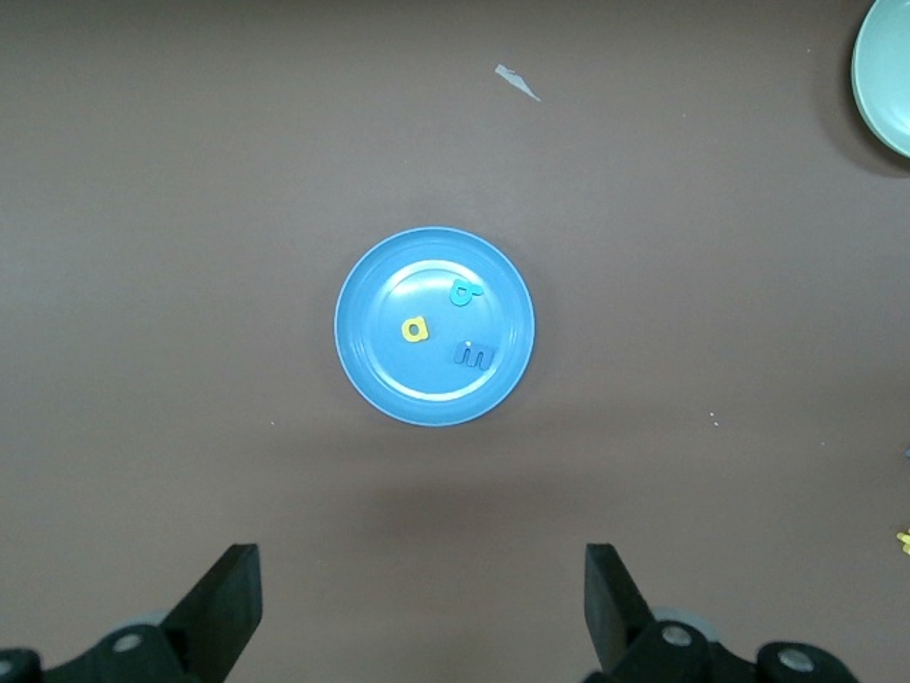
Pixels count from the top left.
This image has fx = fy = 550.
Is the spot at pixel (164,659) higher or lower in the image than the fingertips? lower
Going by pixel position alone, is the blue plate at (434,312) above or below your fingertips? above
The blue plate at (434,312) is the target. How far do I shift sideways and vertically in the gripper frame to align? left: 1.6 centimetres / up: 6.3 centimetres
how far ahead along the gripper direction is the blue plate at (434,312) roughly 40.3 centimetres
